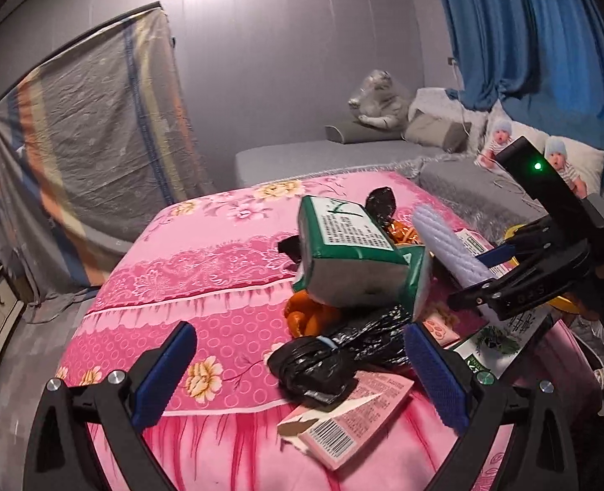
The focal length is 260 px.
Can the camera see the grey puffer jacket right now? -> nope
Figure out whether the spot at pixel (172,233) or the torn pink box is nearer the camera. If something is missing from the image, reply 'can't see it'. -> the torn pink box
